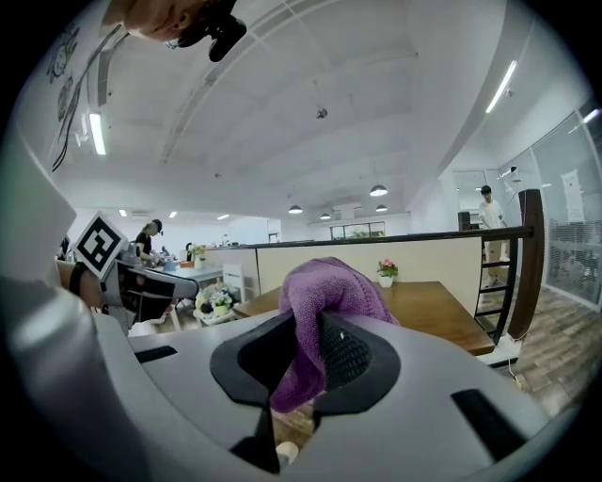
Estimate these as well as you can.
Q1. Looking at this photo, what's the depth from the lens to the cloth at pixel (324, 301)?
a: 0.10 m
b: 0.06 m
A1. a: 0.10 m

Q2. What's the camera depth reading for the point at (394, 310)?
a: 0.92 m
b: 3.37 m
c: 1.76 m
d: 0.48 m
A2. d: 0.48 m

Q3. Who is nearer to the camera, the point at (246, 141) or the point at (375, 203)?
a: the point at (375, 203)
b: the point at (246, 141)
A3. b: the point at (246, 141)

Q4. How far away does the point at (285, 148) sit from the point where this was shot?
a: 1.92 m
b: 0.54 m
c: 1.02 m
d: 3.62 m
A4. d: 3.62 m

